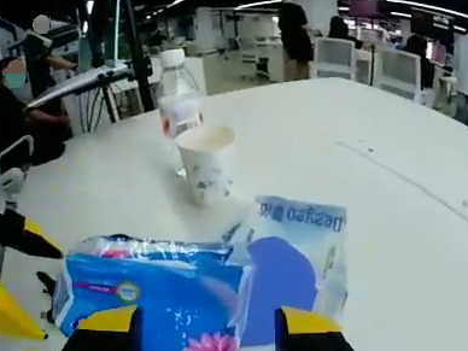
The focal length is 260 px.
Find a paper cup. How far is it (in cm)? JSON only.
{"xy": [206, 146], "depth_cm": 26.0}
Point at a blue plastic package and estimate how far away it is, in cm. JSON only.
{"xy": [189, 287], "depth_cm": 16.7}
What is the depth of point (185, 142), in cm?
27.2
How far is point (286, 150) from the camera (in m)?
0.400
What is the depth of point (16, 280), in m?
0.236
